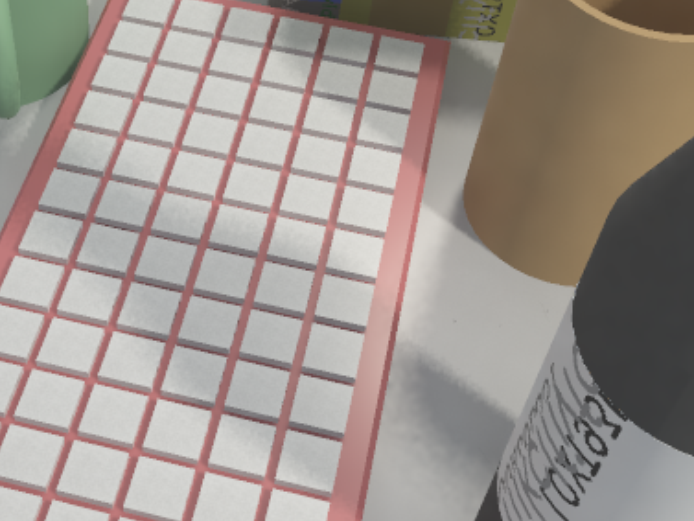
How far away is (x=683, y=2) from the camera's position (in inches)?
15.90

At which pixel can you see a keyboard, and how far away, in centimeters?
[148, 409], 36.1 centimeters

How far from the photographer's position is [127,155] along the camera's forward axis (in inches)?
16.35

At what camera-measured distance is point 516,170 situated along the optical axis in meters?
0.40

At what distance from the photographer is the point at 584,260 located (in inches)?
16.32

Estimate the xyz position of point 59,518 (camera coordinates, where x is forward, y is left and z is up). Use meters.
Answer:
(0.334, 0.077, -0.069)

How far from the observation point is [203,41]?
17.84 inches

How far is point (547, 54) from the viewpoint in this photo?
363 millimetres

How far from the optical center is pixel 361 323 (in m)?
0.39

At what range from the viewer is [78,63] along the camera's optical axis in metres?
0.46
